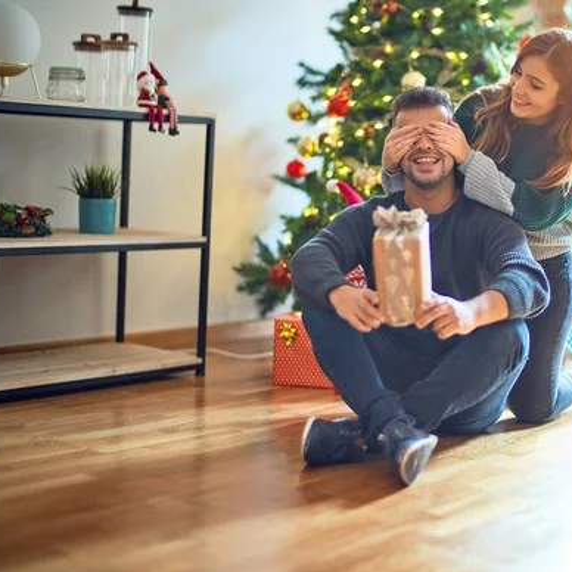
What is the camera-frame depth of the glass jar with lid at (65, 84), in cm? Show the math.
Edge pixels: (46, 85), (85, 85)
Actual size across the view ≈ 10.3 cm
Size in the image = 85 - 46 = 39 px
Focal length ≈ 1230 px
Distance from the camera = focal length * actual size / size in the image = 1230 * 10.3 / 39 = 324.8 cm
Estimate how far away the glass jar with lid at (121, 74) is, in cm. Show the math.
Edge pixels: (119, 31), (119, 107)
Actual size across the view ≈ 21.1 cm
Size in the image = 107 - 31 = 76 px
Distance from the camera = focal length * actual size / size in the image = 1230 * 21.1 / 76 = 341.5 cm
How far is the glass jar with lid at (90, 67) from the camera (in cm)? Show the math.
Edge pixels: (86, 32), (92, 105)
Actual size across the view ≈ 20.2 cm
Size in the image = sqrt((92 - 86)^2 + (105 - 32)^2) = 73 px
Distance from the camera = focal length * actual size / size in the image = 1230 * 20.2 / 73 = 340.4 cm
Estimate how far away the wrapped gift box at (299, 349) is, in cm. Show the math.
Edge pixels: (300, 312), (300, 387)
Actual size across the view ≈ 21.1 cm
Size in the image = 387 - 312 = 75 px
Distance from the camera = focal length * actual size / size in the image = 1230 * 21.1 / 75 = 346.0 cm
